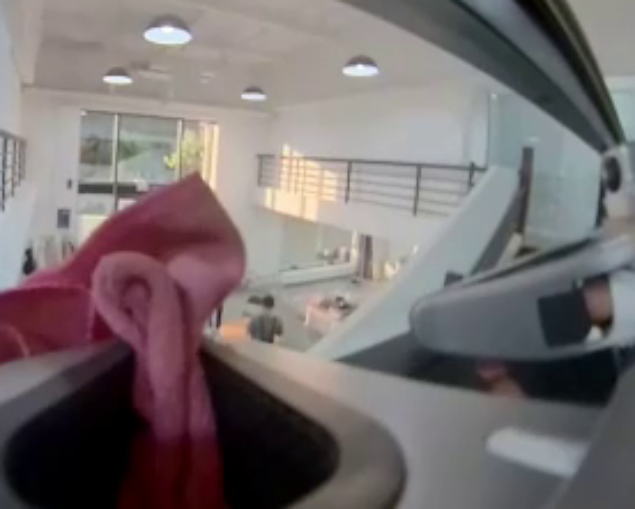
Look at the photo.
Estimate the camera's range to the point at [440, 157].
About 570.7 cm from the camera.
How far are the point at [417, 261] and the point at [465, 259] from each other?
~88.8 cm
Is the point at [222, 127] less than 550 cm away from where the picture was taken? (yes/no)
No
